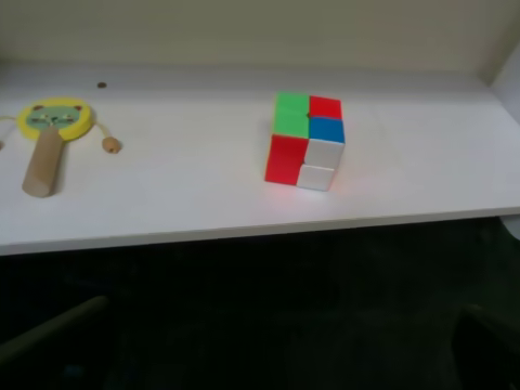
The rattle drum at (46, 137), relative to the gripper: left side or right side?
left
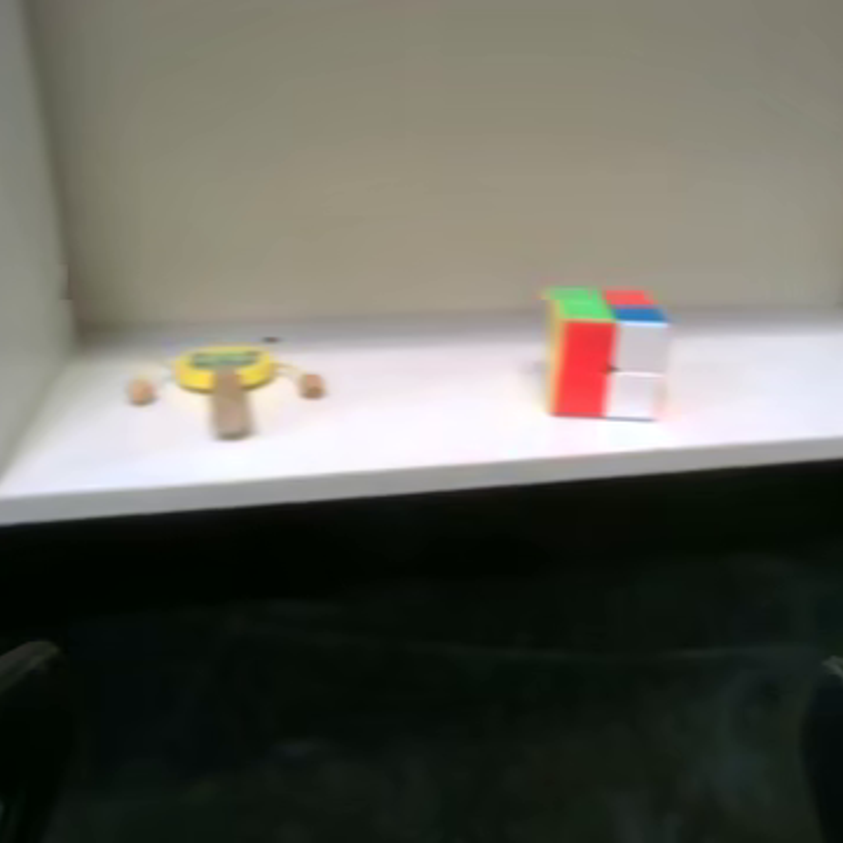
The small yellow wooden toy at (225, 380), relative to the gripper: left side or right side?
left
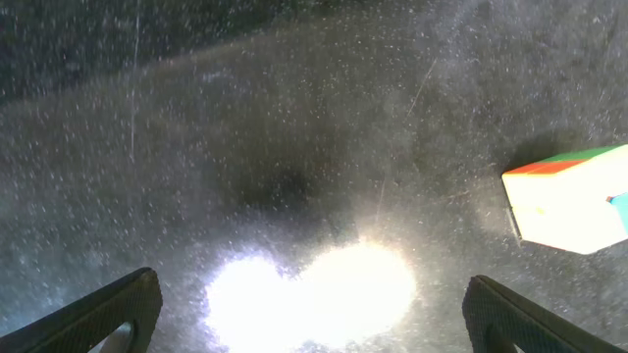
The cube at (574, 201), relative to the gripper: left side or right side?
right
